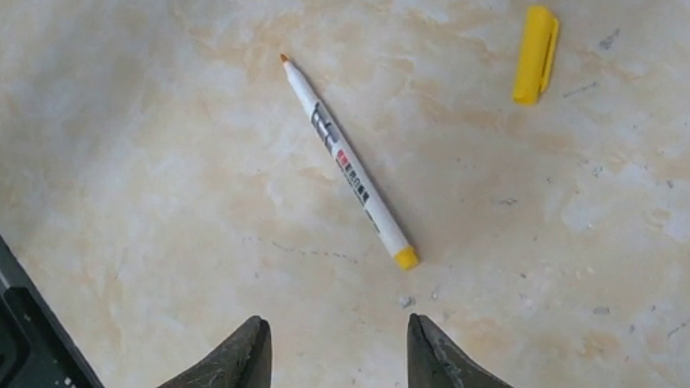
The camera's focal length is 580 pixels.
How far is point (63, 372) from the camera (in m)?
0.355
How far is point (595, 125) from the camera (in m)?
0.248
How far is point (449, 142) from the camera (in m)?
0.273
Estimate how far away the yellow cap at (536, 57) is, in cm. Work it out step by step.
True size ~ 4.2 cm
Edge pixels: (528, 103), (545, 8)
Apparent size = sqrt((545 - 528)**2 + (103 - 8)**2) = 97 px
Depth = focal length * true size / apparent size = 580 * 4.2 / 97 = 25.1 cm
